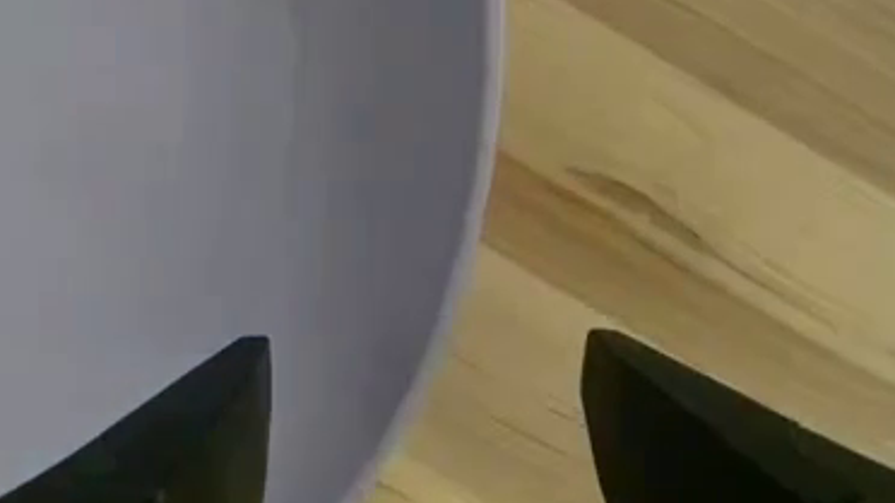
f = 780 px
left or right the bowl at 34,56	left
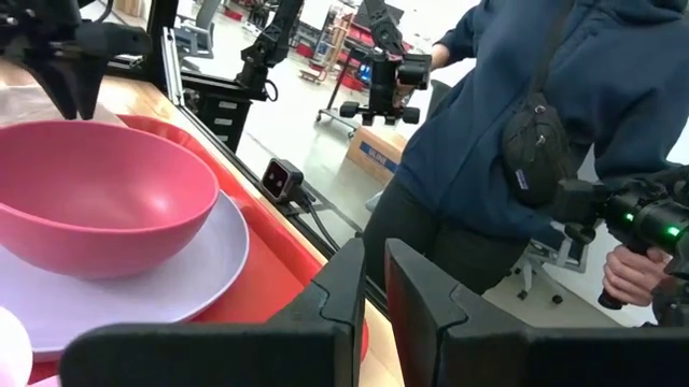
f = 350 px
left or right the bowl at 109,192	left
